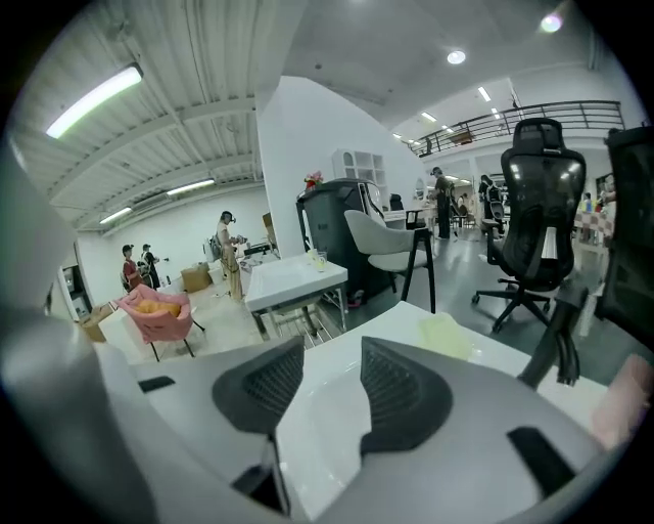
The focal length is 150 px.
Give me the range from the camera to the spot at pixel (363,118). Answer in feet.
Answer:
About 8.2 ft
Between the spot at pixel (459,348) and the spot at pixel (199,296), what's the distance in feet?
Answer:
About 14.4 ft
Distance between the spot at pixel (211,142) and the dish at (446,334) please
Answer in feet.
Answer:
About 12.2 ft
Please tell me the depth of the dish at (446,334) as seen from the camera. Answer in feet.
Answer:
About 0.9 ft
In terms of distance to the camera, which is greater: the spot at pixel (241,146) or the spot at pixel (199,296)?
Answer:
The spot at pixel (199,296)
Now find how far the spot at pixel (241,146) is from the spot at pixel (315,277). Answer in feet.
Answer:
About 11.1 ft
